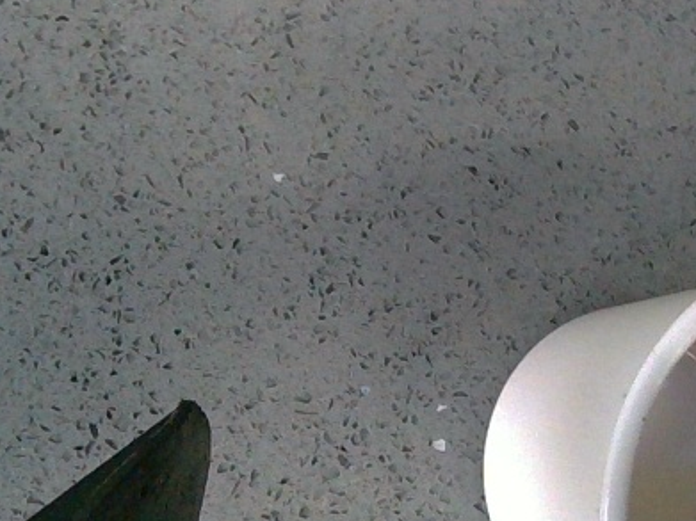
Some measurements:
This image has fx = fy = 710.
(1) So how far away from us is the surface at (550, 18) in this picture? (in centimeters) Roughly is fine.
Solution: 21 cm, roughly.
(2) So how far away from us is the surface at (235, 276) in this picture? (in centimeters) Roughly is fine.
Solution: 19 cm, roughly.
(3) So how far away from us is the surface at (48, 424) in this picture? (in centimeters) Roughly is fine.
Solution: 17 cm, roughly.
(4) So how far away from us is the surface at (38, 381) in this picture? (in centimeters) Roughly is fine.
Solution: 18 cm, roughly.
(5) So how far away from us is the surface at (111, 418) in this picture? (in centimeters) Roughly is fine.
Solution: 18 cm, roughly.
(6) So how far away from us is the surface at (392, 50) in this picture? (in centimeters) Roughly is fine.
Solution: 20 cm, roughly.
